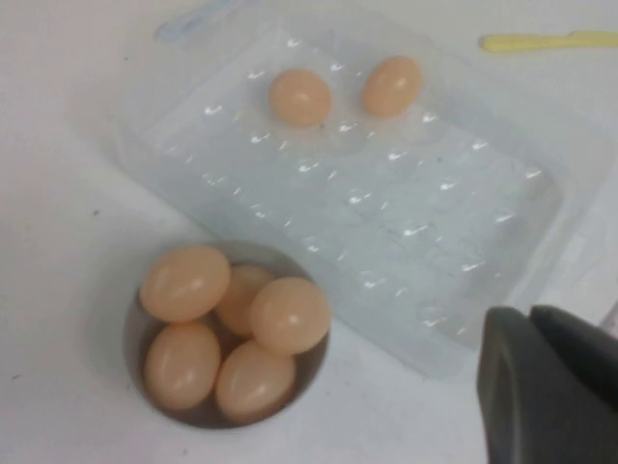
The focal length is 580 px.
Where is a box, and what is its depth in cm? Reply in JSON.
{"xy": [406, 232], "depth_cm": 43.8}
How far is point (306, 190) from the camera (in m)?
0.451
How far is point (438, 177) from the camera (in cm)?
46.9
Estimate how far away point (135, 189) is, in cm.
44.5
